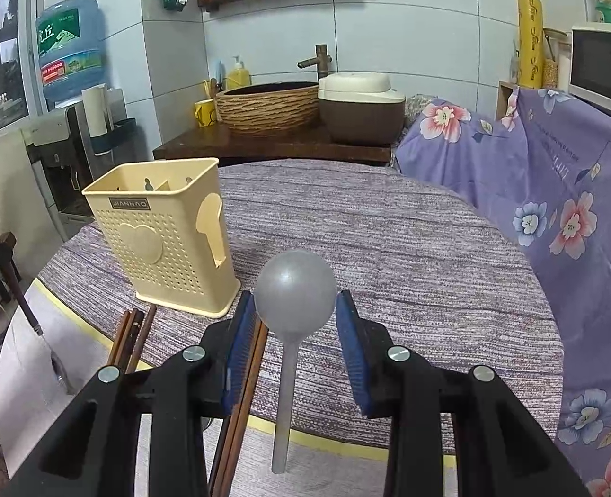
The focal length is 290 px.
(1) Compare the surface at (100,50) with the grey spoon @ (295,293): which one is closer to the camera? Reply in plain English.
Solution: In this photo, of the surface at (100,50) and the grey spoon @ (295,293), the one closer to the camera is the grey spoon @ (295,293).
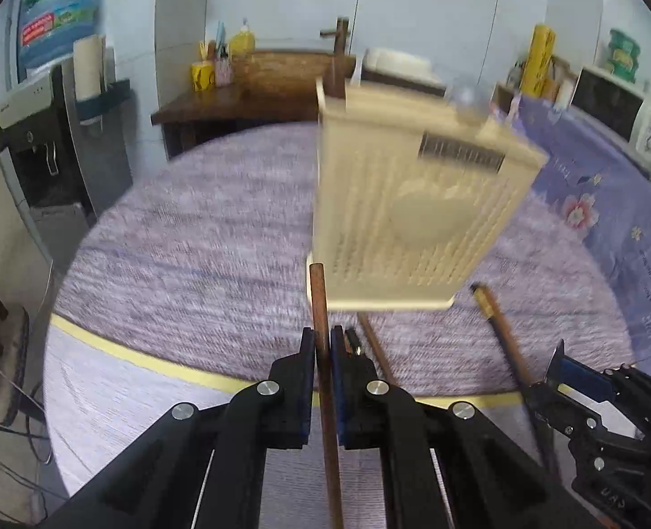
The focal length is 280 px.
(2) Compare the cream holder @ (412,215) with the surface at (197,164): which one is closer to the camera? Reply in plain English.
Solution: In this photo, of the cream holder @ (412,215) and the surface at (197,164), the one closer to the camera is the cream holder @ (412,215).
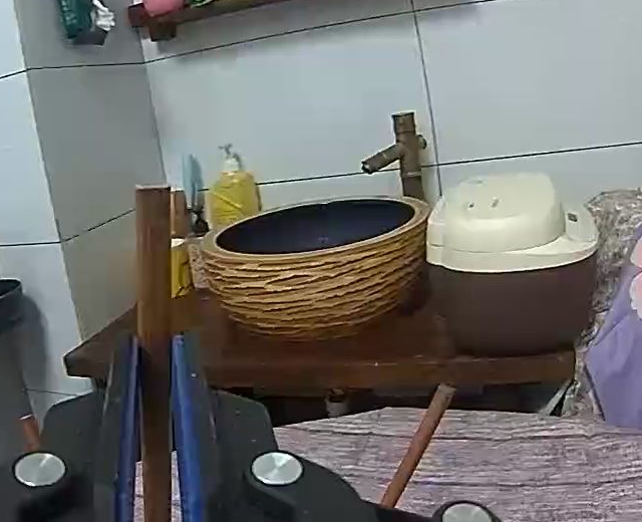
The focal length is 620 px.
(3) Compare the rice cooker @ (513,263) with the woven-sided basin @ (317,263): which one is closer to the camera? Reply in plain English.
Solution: In this photo, of the rice cooker @ (513,263) and the woven-sided basin @ (317,263), the one closer to the camera is the rice cooker.
